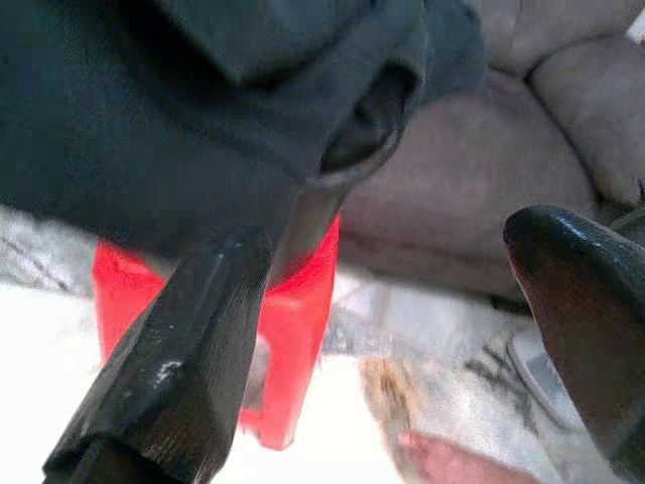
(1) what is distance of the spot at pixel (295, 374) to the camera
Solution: 54.2cm.
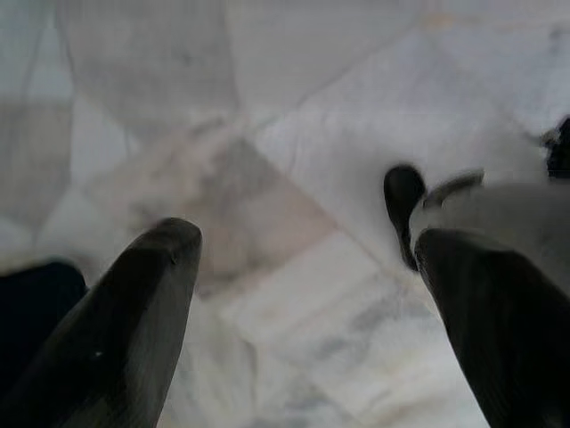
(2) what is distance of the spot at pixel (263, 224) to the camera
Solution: 66.7cm.
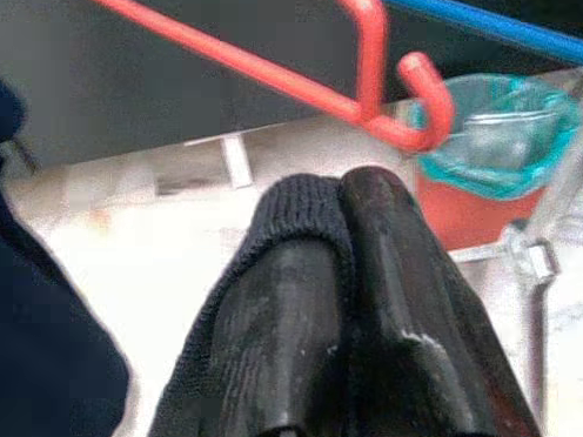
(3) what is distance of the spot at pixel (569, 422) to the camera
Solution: 71.2cm.
